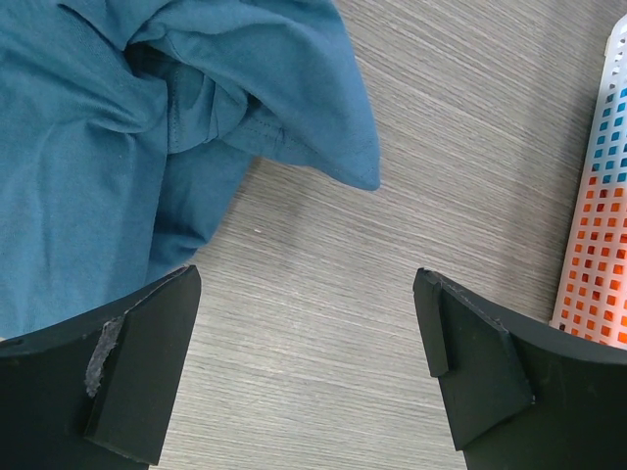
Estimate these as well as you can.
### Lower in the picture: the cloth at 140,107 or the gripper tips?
the gripper tips

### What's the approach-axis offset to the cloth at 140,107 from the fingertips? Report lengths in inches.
3.0 inches

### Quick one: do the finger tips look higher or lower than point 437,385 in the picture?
higher

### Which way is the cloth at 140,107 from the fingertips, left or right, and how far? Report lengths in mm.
78 millimeters to the left

